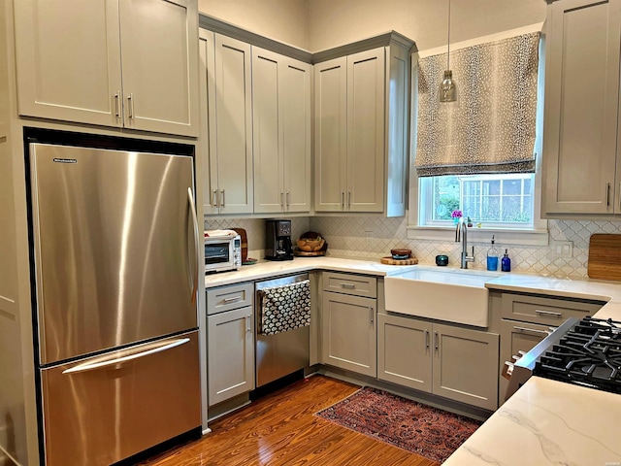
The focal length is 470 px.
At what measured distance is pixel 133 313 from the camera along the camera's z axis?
2455 mm

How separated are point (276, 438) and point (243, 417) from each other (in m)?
0.35

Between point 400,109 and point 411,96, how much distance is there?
0.53 ft

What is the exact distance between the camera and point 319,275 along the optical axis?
3.68 m

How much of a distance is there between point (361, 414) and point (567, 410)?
2.14 meters

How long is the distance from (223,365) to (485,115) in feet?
8.19

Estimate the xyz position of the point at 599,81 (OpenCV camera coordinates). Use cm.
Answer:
(161, -85, 262)

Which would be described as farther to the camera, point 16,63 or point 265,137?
point 265,137

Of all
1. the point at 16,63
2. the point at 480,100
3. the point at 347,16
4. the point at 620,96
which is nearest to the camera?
the point at 16,63

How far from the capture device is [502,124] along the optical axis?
3271 mm

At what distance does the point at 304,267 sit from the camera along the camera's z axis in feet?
11.6

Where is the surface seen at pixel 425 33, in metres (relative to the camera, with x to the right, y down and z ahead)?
(0.90, -1.56, 3.68)

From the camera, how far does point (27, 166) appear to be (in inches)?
81.9

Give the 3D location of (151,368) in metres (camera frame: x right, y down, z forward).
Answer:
(-0.86, 0.73, 2.55)

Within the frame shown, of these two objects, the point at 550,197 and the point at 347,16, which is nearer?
the point at 550,197

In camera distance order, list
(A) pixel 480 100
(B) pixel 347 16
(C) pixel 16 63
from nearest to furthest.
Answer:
1. (C) pixel 16 63
2. (A) pixel 480 100
3. (B) pixel 347 16

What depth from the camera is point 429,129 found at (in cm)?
362

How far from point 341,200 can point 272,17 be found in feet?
5.68

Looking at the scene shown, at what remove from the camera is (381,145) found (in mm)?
3625

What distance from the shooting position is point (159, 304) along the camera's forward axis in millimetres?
2570

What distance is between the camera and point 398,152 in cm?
371

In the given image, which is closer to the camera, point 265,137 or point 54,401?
point 54,401

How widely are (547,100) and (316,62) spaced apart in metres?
1.91
